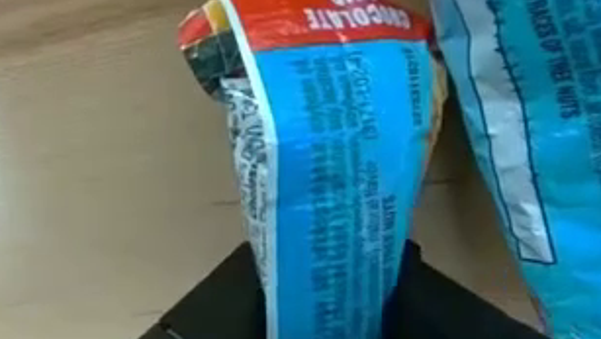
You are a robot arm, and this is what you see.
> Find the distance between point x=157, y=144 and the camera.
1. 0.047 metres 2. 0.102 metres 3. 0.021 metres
2
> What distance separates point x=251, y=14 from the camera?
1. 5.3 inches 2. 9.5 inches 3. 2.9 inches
3
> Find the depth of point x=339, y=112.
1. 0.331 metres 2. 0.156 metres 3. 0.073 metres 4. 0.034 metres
3
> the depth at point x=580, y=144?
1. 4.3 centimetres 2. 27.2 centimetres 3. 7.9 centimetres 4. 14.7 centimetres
3
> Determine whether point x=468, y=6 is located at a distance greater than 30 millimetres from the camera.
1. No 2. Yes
2
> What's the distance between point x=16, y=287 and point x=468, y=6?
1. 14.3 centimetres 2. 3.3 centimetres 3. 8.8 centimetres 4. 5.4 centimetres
3
